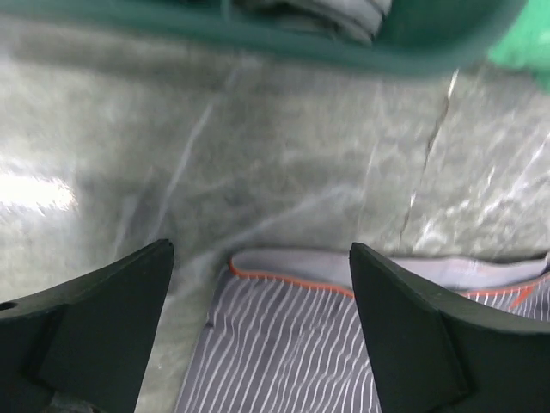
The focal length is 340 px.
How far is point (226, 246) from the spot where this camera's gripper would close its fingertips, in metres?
0.02

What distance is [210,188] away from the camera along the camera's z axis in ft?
0.49

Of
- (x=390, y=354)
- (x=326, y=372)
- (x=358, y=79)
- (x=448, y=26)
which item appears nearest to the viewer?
(x=448, y=26)

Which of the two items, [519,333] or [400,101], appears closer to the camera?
[519,333]

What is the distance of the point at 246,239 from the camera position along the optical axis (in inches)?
6.49

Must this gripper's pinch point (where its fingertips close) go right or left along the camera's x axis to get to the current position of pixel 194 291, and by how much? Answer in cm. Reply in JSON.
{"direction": "left", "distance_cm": 3.3}

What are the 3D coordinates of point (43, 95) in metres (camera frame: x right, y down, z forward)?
(-0.082, -0.041, 0.119)

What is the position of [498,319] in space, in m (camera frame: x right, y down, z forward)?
(0.045, 0.022, 0.067)

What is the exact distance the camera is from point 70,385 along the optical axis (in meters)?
0.08

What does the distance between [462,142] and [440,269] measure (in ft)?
0.27

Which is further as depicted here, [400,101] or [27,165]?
[400,101]

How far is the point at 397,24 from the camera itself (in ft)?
0.31

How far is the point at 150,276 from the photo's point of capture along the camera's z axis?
12.5 cm

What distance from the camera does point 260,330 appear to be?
18.8 centimetres

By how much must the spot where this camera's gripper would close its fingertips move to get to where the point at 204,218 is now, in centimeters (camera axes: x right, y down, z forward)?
(-2.6, -1.3, 0.5)

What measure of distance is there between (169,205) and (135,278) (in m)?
0.04

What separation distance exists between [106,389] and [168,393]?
0.10 m

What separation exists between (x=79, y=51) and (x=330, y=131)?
0.348ft

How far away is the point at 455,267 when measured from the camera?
221mm

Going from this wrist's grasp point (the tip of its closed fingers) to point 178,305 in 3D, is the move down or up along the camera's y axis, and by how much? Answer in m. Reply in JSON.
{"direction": "down", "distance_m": 0.030}

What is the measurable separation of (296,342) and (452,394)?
14.0 cm

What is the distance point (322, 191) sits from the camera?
16.9 centimetres

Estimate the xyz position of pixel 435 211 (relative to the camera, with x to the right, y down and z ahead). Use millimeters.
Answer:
(96, 2, 199)

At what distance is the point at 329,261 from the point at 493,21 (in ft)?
0.44

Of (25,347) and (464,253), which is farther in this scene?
(464,253)

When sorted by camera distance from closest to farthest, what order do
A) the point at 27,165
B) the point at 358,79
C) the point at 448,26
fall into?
the point at 448,26 < the point at 27,165 < the point at 358,79

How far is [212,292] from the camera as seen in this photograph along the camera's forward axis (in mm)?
169
